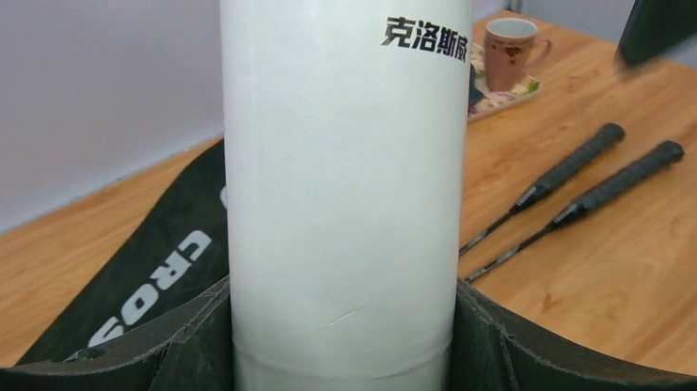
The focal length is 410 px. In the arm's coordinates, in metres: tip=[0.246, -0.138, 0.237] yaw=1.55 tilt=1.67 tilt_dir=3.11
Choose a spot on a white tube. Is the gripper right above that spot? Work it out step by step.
White tube: at (345, 102)
Where the gripper would land: below the picture
Offset right in the picture ≈ 0.012 m
Offset up in the picture ≈ -0.018 m, after correcting for the viewing angle (in raw pixels, the point is above the landing spot)
Picture right, in the arm's axes = (cos(yaw), sin(yaw)) = (cos(1.55), sin(1.55)) = (0.021, 1.000)
Picture up, in the arm's axes = (-sin(yaw), cos(yaw)) = (-1.000, 0.021)
Move = offset right × picture right + offset up × picture up = 0.012 × (0.021, 1.000) + (-0.018) × (-1.000, 0.021) = (0.018, 0.012) m
Goal = tip + move = (0.246, -0.138) + (0.018, 0.012) = (0.264, -0.126) m
Distance to move = √(0.018² + 0.012²) = 0.022 m
Lined up (within 0.02 m)? 0.022 ≥ 0.02, so no
